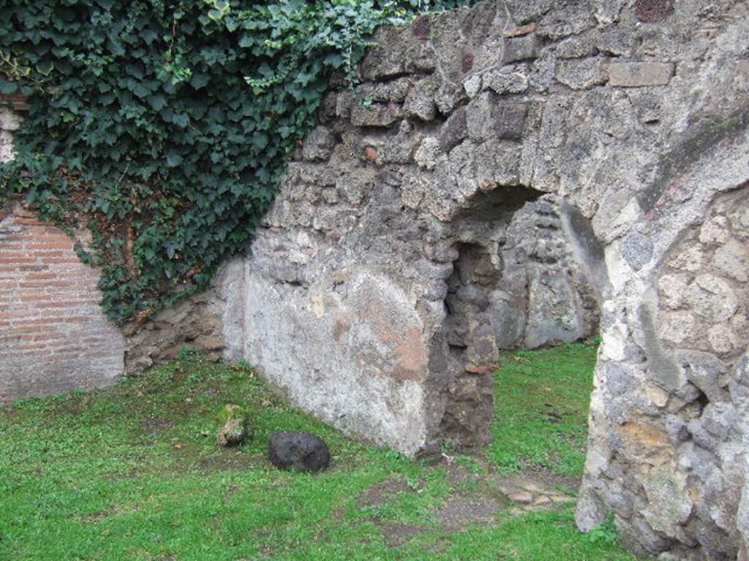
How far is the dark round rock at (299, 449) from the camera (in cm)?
469.5
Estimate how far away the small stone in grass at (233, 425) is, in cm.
510.2
